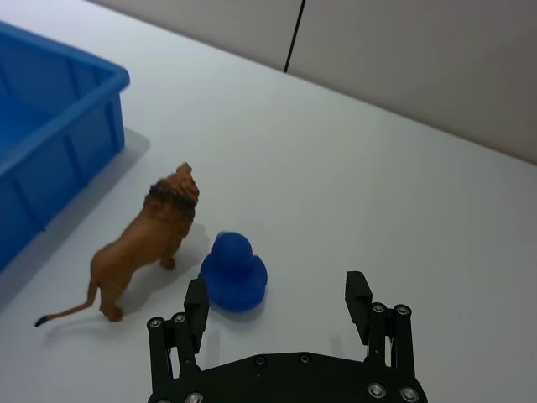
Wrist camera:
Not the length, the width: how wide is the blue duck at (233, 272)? It's about 4.7 centimetres across.
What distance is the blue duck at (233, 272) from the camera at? 21.9 centimetres from the camera.
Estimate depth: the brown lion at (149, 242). Roughly 20.3 centimetres from the viewpoint.
